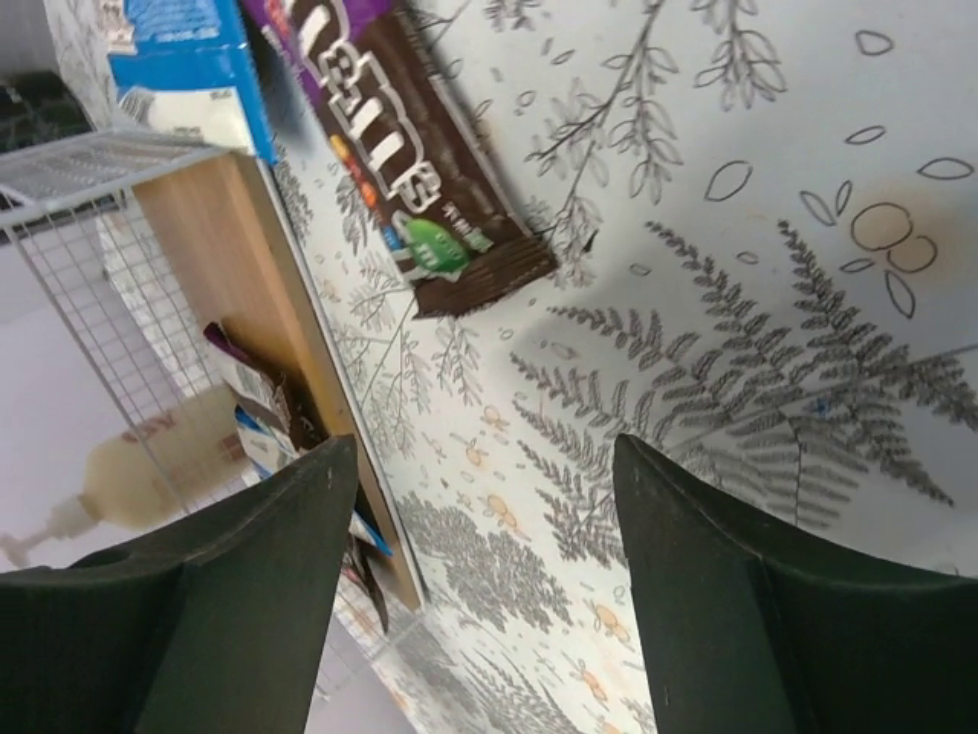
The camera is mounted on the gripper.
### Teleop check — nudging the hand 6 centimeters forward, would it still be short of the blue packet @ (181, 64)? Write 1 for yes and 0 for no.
1

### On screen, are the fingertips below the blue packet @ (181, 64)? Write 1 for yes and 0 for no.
1

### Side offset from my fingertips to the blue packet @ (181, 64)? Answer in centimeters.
left: 10.6 centimeters

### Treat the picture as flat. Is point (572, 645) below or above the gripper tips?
below

